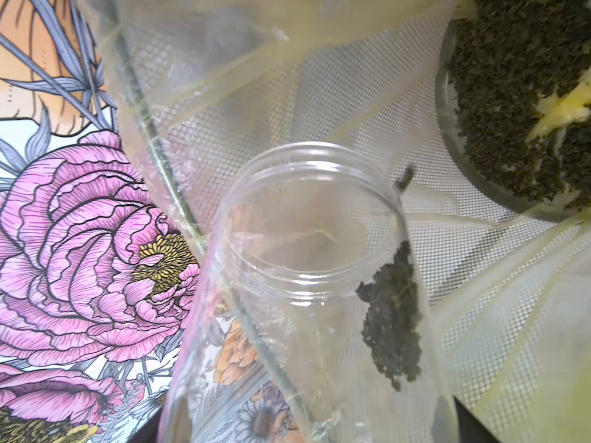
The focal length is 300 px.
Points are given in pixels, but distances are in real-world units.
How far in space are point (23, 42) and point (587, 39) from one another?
0.40m

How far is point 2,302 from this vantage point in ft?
1.00

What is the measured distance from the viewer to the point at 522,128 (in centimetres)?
25.0

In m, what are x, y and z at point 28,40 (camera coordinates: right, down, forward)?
(-0.189, -0.120, 0.231)

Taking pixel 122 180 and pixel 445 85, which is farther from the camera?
pixel 122 180

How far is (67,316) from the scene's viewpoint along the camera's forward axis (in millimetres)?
357

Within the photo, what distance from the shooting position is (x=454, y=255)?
0.797ft

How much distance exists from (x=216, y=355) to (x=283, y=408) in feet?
0.11

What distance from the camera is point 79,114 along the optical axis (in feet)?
0.89

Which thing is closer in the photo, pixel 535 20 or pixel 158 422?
pixel 158 422

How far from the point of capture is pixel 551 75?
221 mm

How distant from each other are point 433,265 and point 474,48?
175 mm

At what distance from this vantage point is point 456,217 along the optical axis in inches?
10.43

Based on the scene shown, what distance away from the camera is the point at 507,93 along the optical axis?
0.812 ft

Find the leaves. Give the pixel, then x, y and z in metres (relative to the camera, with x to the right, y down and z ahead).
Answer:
[514,66], at (0.178, -0.116, 0.236)

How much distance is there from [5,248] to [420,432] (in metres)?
0.37

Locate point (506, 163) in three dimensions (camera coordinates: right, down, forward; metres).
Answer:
(0.200, -0.050, 0.269)

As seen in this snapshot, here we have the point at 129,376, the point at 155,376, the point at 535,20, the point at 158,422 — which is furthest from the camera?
the point at 155,376
